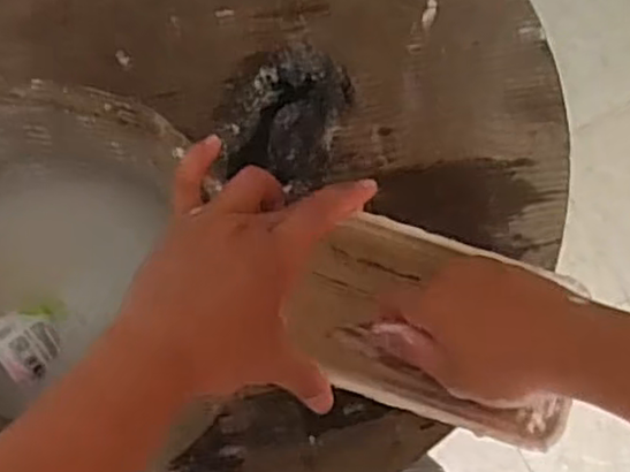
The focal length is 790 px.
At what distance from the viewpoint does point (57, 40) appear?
627 mm

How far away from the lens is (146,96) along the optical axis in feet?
2.08

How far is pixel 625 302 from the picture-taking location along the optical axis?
4.648 ft

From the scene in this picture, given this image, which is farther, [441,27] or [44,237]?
[441,27]

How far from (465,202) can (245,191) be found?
9.72 inches

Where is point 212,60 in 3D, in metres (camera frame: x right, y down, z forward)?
(-0.084, -0.144, 0.642)

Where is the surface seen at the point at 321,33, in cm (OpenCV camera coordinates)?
(0.6, -16.8, 65.4)

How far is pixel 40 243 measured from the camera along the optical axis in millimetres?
582

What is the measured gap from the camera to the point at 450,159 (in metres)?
0.66

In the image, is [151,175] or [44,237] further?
[44,237]

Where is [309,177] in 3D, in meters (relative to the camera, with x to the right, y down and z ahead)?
(-0.005, -0.046, 0.619)

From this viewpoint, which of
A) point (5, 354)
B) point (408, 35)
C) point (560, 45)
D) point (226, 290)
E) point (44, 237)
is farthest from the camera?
point (560, 45)

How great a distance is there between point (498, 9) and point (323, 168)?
206 mm

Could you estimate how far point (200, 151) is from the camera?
1.550ft

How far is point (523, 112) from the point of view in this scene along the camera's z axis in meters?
0.66

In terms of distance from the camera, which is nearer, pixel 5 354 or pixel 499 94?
pixel 5 354

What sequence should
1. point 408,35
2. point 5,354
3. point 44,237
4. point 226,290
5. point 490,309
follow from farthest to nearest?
point 408,35 → point 44,237 → point 5,354 → point 490,309 → point 226,290

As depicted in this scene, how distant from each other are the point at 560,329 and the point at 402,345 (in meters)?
0.09

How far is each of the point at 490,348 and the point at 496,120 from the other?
26.0 cm

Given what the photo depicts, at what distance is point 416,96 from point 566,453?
967 mm

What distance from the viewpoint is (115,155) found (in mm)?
497

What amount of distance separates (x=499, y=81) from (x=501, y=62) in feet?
0.05

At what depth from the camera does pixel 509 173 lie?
2.155 ft
